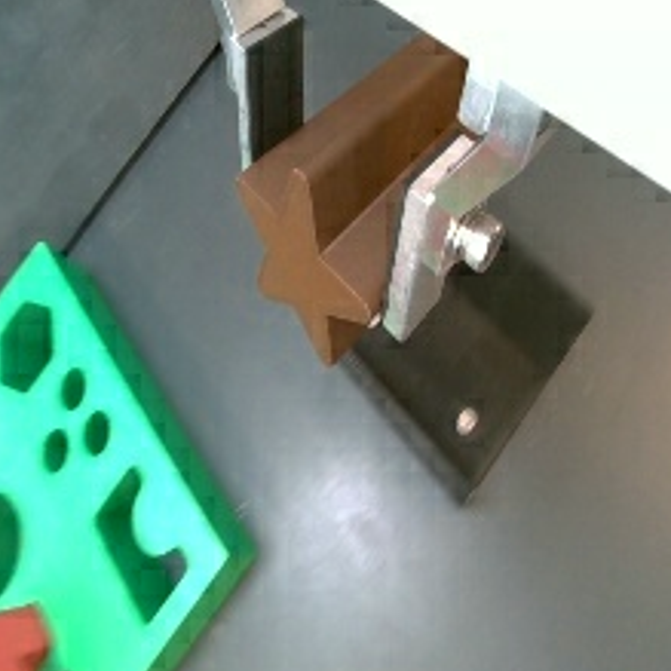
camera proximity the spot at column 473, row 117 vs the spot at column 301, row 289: The spot at column 473, row 117.
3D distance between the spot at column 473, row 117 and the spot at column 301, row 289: 6 cm.
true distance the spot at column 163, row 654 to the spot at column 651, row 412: 30 cm.
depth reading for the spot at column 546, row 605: 27 cm.
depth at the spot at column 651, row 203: 31 cm.
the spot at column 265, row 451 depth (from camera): 32 cm.
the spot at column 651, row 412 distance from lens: 28 cm.
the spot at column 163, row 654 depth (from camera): 27 cm.
